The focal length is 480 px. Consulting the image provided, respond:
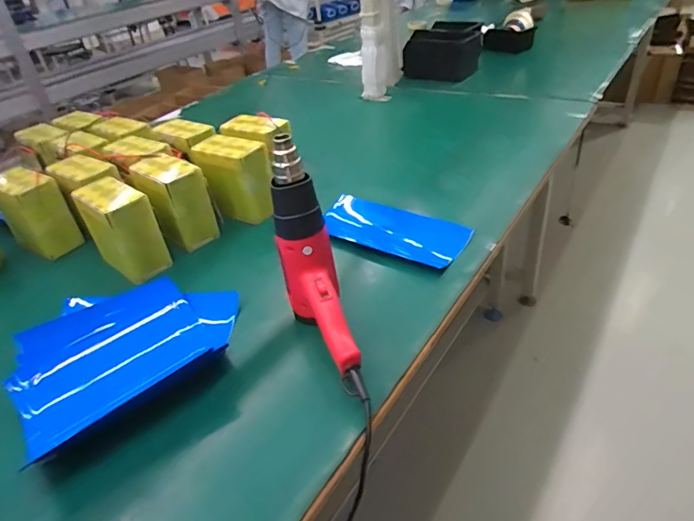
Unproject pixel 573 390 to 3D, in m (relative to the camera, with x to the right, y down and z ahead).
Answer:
(0.684, 0.394, 1.442)

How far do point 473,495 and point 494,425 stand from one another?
0.22 metres

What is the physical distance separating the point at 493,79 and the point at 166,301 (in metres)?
1.46

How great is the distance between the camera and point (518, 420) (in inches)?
53.56

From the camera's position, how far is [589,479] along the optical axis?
1.12 m

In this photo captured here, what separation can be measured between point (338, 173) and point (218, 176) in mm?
698

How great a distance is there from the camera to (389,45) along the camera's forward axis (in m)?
1.41

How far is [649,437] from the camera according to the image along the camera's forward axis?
1131 mm

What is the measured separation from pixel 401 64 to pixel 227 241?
91.0 cm

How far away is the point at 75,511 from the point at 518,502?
102.8cm

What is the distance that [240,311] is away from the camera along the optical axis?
2.383 ft

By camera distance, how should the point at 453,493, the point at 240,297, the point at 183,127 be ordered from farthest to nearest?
the point at 453,493, the point at 183,127, the point at 240,297

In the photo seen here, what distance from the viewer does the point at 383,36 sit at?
4.492 ft

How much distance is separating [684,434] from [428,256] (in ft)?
2.73

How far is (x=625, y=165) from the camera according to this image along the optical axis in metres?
2.26

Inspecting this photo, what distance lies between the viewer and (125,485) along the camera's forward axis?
1.716 feet

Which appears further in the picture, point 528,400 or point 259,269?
point 528,400

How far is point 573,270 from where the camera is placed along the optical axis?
69.46 inches

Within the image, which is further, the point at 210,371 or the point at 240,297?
the point at 240,297

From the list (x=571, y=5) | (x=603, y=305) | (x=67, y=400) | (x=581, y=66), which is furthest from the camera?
(x=571, y=5)

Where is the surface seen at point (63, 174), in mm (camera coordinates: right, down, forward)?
(-517, -157, 868)

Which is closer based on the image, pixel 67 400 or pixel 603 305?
pixel 67 400

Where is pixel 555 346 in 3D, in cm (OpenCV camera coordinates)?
(68.8, 28.4, 156.9)
